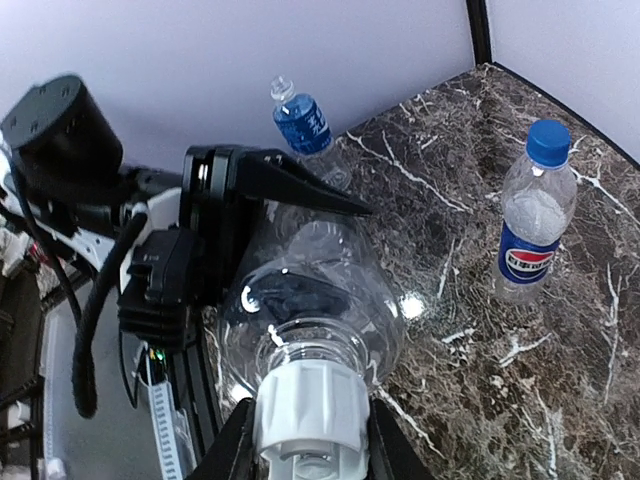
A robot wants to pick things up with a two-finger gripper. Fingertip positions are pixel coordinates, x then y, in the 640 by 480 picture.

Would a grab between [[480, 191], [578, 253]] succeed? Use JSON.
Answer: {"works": false, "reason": "misses"}

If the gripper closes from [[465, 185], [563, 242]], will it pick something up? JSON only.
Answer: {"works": false, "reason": "misses"}

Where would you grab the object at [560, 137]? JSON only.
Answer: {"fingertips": [[495, 150], [588, 198]]}

